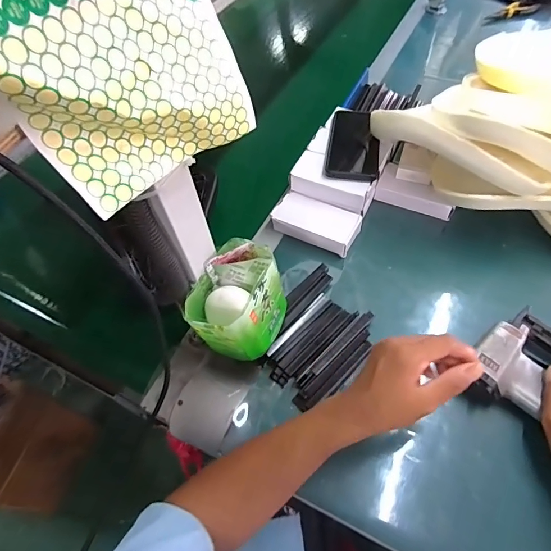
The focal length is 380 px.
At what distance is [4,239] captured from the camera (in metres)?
0.819

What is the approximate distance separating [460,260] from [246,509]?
1.517 feet

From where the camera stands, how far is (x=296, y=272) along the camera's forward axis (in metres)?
0.574

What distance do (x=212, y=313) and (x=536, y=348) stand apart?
379mm

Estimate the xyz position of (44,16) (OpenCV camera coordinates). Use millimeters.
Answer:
(-108, -122, 184)

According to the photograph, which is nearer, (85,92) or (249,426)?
(85,92)

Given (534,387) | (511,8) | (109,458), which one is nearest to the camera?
(534,387)

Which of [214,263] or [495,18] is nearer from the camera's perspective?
[214,263]

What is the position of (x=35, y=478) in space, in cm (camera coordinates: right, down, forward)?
(-68.9, 58.6, 111.5)

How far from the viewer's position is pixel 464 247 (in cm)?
58.2

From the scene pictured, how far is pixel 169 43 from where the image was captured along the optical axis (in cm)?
23.6

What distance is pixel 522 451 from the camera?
0.396 meters

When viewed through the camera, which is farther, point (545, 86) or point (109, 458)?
point (109, 458)

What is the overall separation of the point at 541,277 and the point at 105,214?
1.877 ft

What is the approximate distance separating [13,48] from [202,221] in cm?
20.4

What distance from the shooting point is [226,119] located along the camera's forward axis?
0.925ft

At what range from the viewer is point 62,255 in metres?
0.940

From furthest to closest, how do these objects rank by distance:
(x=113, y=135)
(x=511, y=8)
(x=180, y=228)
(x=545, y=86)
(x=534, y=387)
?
(x=511, y=8), (x=545, y=86), (x=534, y=387), (x=180, y=228), (x=113, y=135)

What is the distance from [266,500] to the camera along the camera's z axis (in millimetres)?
346

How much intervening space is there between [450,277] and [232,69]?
1.529ft

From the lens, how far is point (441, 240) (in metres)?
0.595

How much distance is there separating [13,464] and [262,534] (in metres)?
0.746

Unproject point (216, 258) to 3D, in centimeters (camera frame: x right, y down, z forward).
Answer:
(-6.2, -1.8, 40.7)
